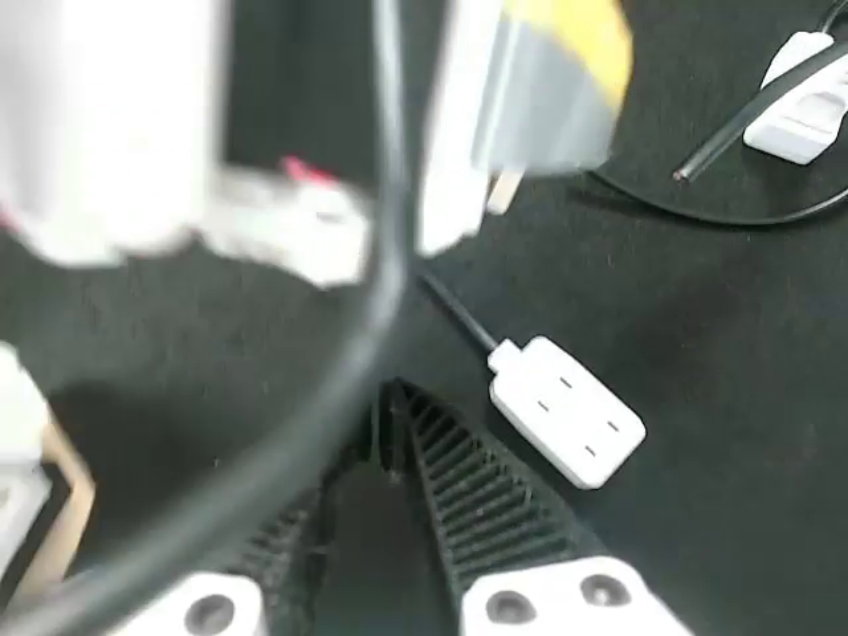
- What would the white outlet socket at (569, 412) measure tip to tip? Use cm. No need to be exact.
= 6
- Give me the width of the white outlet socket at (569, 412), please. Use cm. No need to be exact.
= 3
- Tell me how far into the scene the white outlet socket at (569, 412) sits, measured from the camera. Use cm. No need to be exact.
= 21
